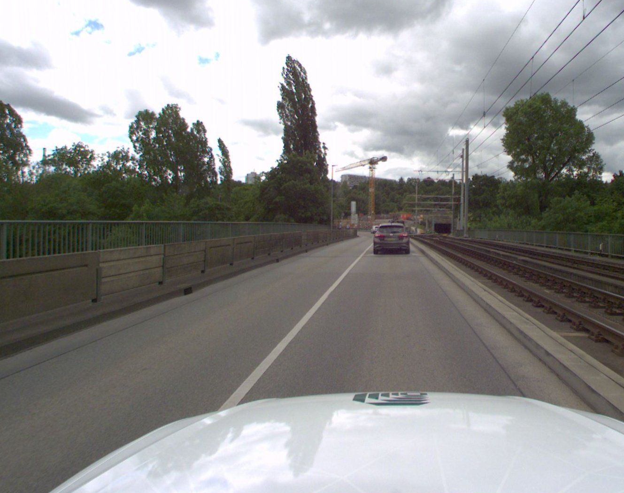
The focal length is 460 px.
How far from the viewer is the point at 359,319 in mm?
7171

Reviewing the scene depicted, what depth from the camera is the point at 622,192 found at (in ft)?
224

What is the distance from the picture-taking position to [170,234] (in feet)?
53.4

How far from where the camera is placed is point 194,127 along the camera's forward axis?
249 ft

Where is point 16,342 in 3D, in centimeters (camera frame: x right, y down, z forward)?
(-333, 108, 596)

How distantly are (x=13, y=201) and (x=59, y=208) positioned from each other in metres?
21.2

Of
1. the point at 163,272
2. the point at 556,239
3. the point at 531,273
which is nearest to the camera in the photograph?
the point at 163,272

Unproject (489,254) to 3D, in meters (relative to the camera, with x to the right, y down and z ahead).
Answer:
(7.88, 0.38, 19.24)

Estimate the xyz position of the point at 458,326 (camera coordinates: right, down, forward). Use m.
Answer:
(2.11, 1.13, 6.32)

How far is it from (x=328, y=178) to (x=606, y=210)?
40.0 meters

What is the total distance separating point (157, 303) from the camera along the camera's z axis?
355 inches

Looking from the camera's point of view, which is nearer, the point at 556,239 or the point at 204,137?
the point at 556,239

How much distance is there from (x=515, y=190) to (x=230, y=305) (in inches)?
2927

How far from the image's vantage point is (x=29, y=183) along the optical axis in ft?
231

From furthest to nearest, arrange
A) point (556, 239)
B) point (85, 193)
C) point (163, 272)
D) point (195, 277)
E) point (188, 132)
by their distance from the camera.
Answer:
point (188, 132) > point (85, 193) > point (556, 239) > point (195, 277) > point (163, 272)

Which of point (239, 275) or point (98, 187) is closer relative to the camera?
point (239, 275)

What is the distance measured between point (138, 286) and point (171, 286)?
0.96 meters

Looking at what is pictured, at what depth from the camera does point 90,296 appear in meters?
7.86

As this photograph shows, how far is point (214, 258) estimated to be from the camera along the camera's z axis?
12870mm

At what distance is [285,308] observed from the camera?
829cm

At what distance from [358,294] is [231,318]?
2935 mm

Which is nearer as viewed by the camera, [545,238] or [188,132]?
[545,238]

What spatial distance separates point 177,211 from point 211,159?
590 inches
